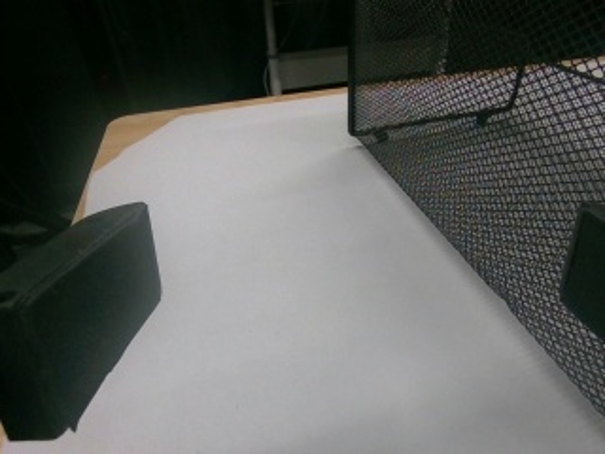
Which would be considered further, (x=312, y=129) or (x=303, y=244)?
(x=312, y=129)

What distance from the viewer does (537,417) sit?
159mm

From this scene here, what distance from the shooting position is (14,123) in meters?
1.30

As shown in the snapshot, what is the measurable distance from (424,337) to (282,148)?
0.755 feet

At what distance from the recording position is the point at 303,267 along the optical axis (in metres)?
0.24

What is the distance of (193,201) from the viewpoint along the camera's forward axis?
0.31m

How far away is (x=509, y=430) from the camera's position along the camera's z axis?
0.15m

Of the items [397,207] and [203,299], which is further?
[397,207]

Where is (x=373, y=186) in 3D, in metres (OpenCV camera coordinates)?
(0.055, -0.031, 0.311)

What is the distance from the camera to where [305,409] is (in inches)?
6.72

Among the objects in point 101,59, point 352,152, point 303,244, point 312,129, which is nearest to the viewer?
point 303,244

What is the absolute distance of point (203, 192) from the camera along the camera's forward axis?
0.32 m

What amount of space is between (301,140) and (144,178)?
14.0 cm

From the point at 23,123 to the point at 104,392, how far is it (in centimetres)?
141.7

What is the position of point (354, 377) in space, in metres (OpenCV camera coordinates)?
(0.023, 0.067, 0.181)

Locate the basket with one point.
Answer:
[537, 171]

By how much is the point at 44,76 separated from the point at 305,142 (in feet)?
4.09

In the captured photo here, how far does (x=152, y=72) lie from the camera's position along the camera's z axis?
1.46 m
